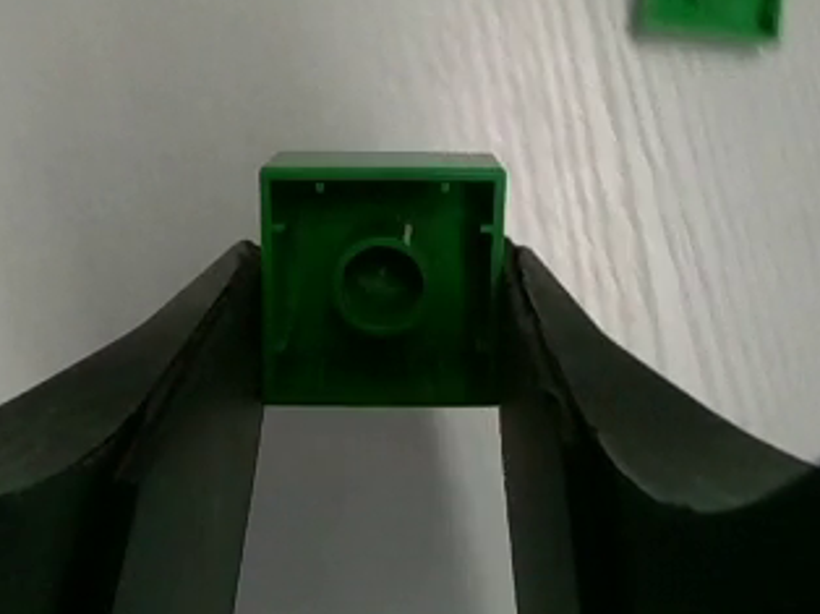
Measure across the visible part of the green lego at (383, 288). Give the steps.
Physical span ≈ 3.4 cm
Opposite edges: (383, 155), (383, 403)
Span in the image = 403 − 155 = 248 px
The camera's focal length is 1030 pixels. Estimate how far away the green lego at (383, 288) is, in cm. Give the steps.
Depth = focal length × physical span ÷ span in the image = 1030 × 3.4 ÷ 248 = 14.1 cm
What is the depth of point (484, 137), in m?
0.244
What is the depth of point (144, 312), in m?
0.241
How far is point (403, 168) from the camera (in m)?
0.135
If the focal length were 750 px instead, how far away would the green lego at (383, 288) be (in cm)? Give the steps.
Depth = focal length × physical span ÷ span in the image = 750 × 3.4 ÷ 248 = 10.3 cm
